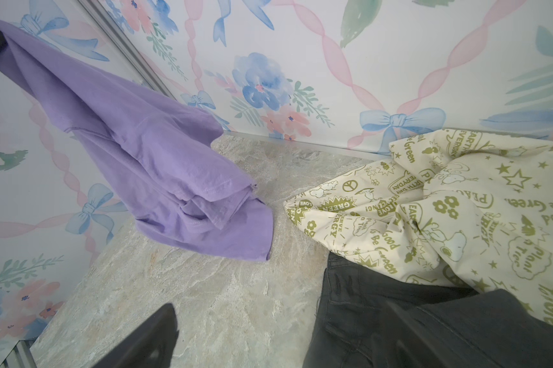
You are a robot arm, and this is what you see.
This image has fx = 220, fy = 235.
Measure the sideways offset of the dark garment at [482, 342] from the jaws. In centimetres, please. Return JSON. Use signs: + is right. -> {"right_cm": 18.1}
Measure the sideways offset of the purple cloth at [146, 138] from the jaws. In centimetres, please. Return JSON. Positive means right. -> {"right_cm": -16.0}
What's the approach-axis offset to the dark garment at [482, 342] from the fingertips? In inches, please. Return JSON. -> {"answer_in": 2.0}
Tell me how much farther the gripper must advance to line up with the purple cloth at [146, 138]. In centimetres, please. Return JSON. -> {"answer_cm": 20.6}
